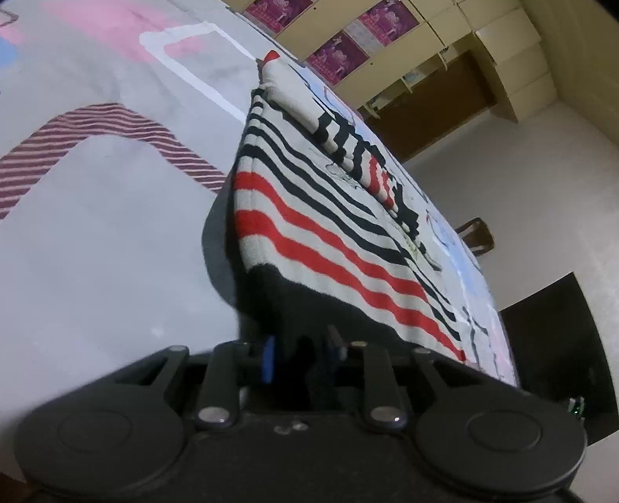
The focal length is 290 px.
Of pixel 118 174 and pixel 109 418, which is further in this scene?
pixel 118 174

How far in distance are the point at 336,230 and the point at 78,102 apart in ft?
0.740

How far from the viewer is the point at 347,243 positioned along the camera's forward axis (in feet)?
0.861

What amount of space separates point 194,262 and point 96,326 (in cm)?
6.1

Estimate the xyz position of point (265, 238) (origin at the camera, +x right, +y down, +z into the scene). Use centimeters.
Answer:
(-2.5, -0.8, 16.7)

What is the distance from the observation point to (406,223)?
1.551 feet

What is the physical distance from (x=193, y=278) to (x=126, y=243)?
37mm

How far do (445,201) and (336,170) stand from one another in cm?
305.5

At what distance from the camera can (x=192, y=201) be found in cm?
15.2

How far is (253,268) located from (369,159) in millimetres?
385

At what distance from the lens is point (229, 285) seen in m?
0.146

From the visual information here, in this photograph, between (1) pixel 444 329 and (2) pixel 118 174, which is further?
(1) pixel 444 329

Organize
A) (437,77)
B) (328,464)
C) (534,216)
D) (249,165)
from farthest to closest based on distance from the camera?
(437,77), (534,216), (249,165), (328,464)

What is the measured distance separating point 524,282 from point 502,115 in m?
2.250

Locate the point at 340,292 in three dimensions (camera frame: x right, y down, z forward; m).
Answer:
(0.022, 0.030, 0.212)

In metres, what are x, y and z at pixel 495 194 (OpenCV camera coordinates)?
(1.908, -0.598, 2.520)

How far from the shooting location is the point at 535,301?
1584 mm

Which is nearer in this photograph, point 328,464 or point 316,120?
point 328,464

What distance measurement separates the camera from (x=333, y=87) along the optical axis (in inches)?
98.49

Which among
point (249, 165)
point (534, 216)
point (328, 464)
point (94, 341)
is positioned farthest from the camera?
point (534, 216)

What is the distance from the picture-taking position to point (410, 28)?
77.99 inches

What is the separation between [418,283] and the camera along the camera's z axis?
11.89 inches

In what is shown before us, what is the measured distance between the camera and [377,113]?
2.971 metres
